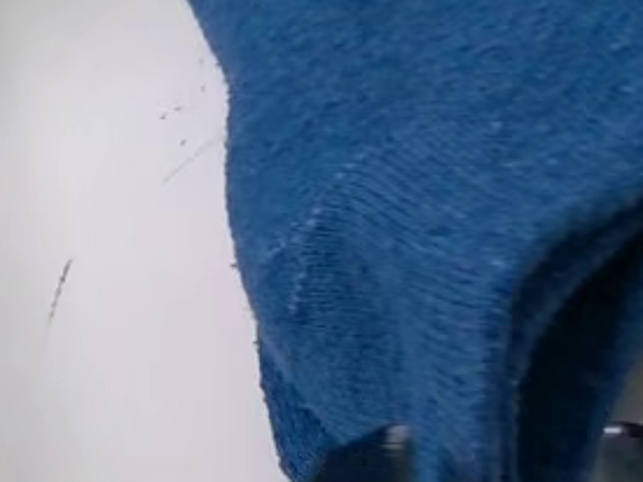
How far from the spot at pixel column 571, row 305 is the socks @ column 438, row 132?
0.030 m
How far from the spot at pixel column 405, row 169 is the spot at pixel column 396, row 448?
0.040 m
How far from the spot at pixel column 632, row 389 is the spot at pixel column 302, row 195?
0.052 m
How far from the spot at pixel column 251, row 239 is the spot at pixel column 391, row 120?
0.027 m
From where the camera sits, does the spot at pixel column 571, row 305 lie nearer than the spot at pixel column 251, row 239?
yep
Tell me the distance between the camera and the socks @ column 438, row 132.
0.120 m
